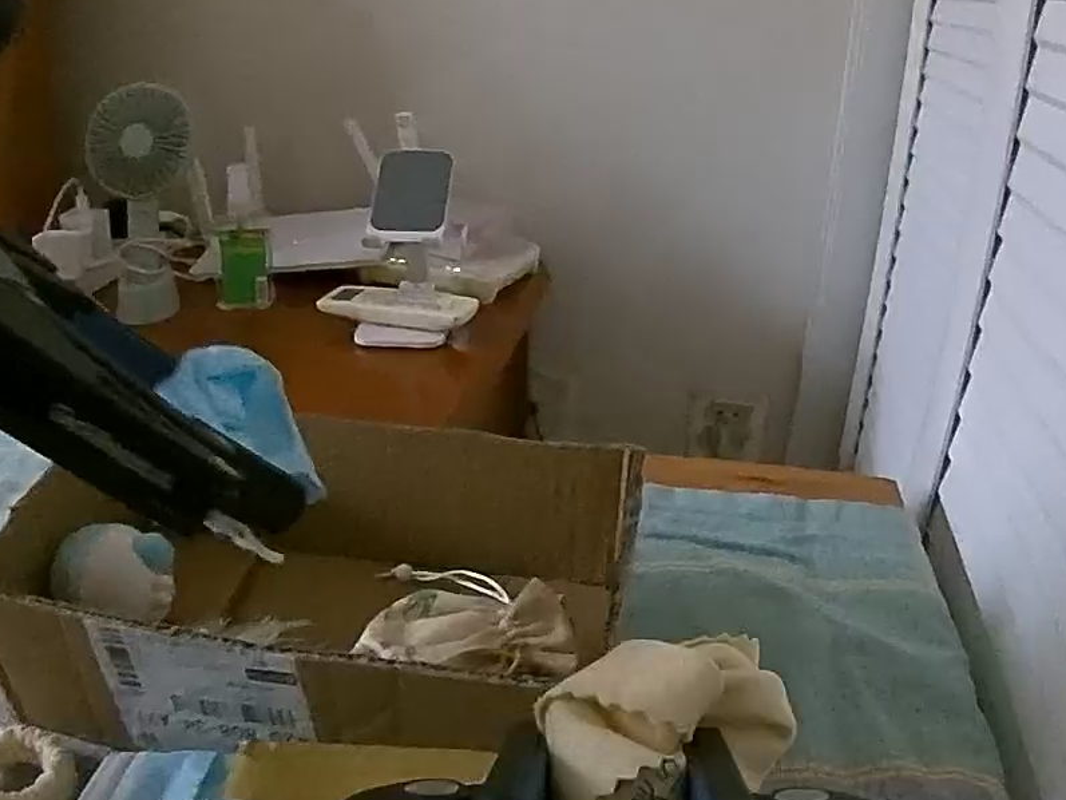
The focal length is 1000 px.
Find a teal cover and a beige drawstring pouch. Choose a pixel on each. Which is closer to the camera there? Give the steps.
Teal cover: at (788, 591), depth ≈ 42.9 cm
Beige drawstring pouch: at (467, 632), depth ≈ 33.8 cm
Depths: 33.8 < 42.9
Closer: beige drawstring pouch
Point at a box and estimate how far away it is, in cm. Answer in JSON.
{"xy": [440, 471], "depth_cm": 39.9}
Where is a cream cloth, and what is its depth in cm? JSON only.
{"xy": [654, 739], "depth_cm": 13.6}
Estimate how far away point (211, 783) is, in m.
0.28
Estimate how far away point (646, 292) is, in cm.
103.3
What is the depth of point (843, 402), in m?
1.05
